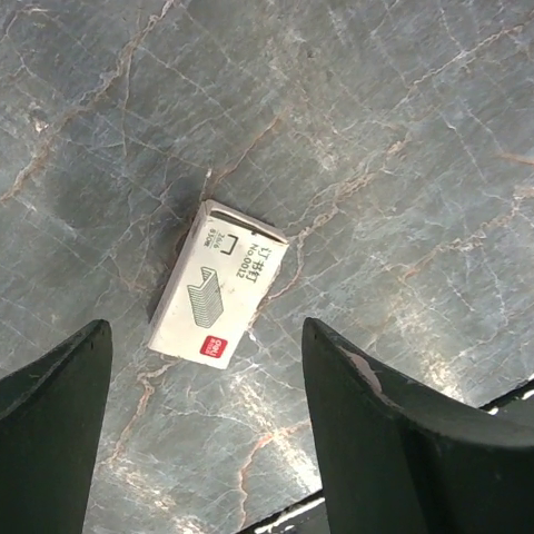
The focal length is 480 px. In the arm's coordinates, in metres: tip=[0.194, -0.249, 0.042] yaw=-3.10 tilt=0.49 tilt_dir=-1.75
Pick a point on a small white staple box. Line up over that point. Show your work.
Small white staple box: pixel (234, 247)
Where the gripper would land: (199, 301)
Gap right in the picture ~ 0.012 m
Gap up in the picture ~ 0.020 m
Picture right, in the arm's axes = (cos(yaw), sin(yaw)) = (cos(-3.10), sin(-3.10)) = (-0.999, -0.042)
Picture up, in the arm's axes = (-sin(yaw), cos(yaw)) = (0.042, -0.999)
Move = gap right * picture right + gap up * picture up = 0.012 * (-0.999, -0.042) + 0.020 * (0.042, -0.999) = (-0.011, -0.020) m
New position = tip + move = (0.194, -0.249) + (-0.011, -0.020) = (0.183, -0.269) m
Length of the move = sqrt((-0.011)**2 + (-0.020)**2) = 0.023 m
Lined up already (within 0.02 m)? 0.023 >= 0.02, so no
